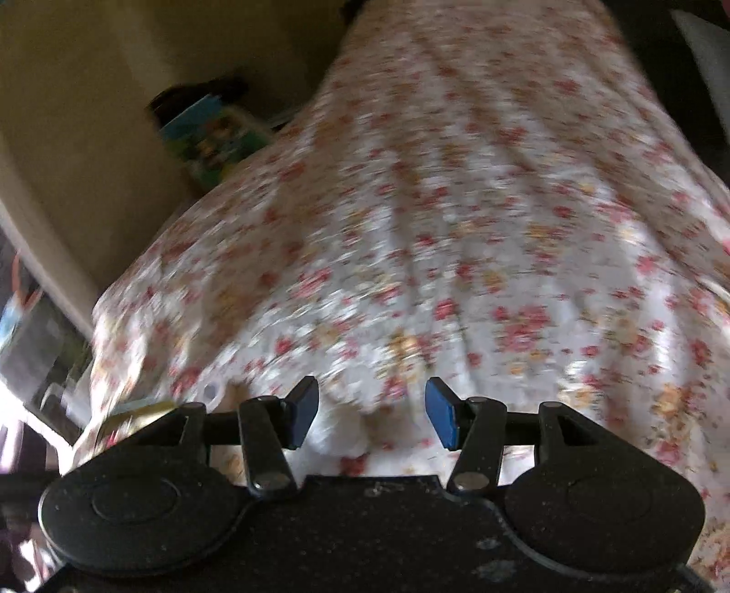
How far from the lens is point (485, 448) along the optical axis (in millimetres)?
68

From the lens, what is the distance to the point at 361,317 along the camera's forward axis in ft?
1.170

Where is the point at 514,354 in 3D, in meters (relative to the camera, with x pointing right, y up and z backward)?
(0.119, -0.046, -0.271)

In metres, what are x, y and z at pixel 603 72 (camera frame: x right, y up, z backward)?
(0.469, 0.466, -0.457)

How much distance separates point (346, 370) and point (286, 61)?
1.091 m

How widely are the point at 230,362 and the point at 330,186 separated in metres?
0.323

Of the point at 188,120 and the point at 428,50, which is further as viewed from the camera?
the point at 188,120

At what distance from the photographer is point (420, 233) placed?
0.413 meters

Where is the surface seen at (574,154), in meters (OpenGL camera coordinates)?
(0.289, 0.211, -0.399)

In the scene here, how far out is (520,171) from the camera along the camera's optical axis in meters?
0.424

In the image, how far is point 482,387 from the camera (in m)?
0.265

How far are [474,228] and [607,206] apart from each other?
17.3 centimetres

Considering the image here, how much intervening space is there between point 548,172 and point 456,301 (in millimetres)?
262

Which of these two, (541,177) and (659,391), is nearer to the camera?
(659,391)

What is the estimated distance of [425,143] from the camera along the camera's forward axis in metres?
0.534

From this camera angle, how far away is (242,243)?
445 millimetres

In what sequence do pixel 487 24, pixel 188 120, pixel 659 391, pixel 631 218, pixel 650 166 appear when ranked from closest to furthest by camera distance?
pixel 659 391
pixel 631 218
pixel 650 166
pixel 487 24
pixel 188 120

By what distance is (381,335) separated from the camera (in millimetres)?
333

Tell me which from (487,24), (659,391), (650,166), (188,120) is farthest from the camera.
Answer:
(188,120)

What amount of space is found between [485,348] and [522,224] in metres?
0.171

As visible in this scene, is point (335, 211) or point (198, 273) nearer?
point (198, 273)

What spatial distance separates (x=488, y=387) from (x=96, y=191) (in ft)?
2.397

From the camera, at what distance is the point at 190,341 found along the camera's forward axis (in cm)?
39.2
